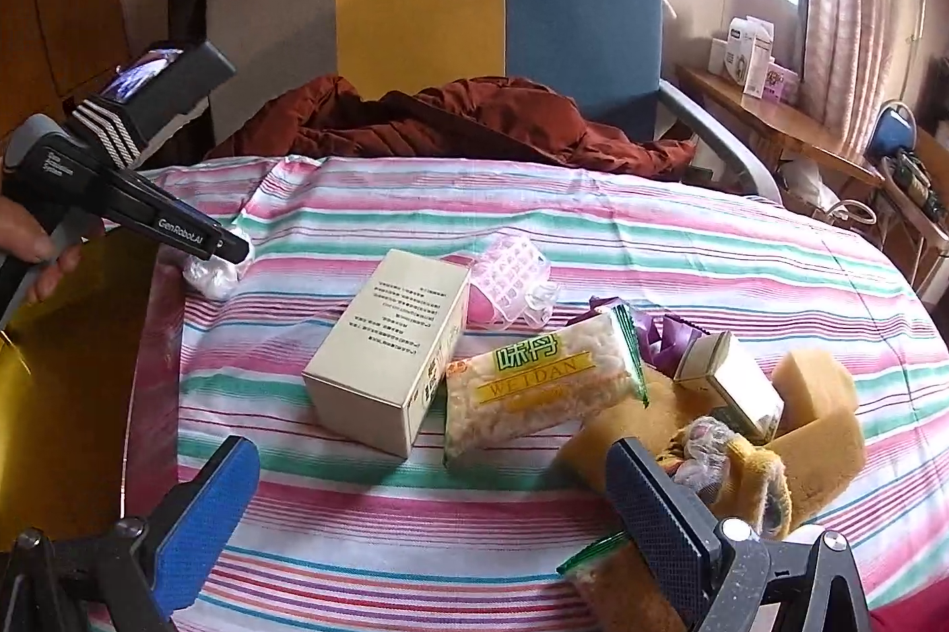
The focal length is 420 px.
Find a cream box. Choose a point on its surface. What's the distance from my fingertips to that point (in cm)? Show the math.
Where the fingertips would meet: at (434, 432), depth ≈ 12.9 cm
Cream box: at (386, 359), depth ≈ 18.9 cm
Forward = object depth - fingertip depth = 18.9 - 12.9 = 6.0 cm
Right of the fingertips ≈ -2.1 cm
Down from the fingertips ≈ -1.8 cm
Straight-line distance = √(forward² + right² + down²) = √(6.0² + (-2.1)² + (-1.8)²) = 6.6 cm
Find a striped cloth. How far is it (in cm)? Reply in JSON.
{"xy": [388, 531], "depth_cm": 17.6}
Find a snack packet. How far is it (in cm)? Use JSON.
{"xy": [535, 385], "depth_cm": 18.9}
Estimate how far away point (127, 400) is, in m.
0.224
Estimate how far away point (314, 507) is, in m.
0.183
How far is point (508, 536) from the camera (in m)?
0.173
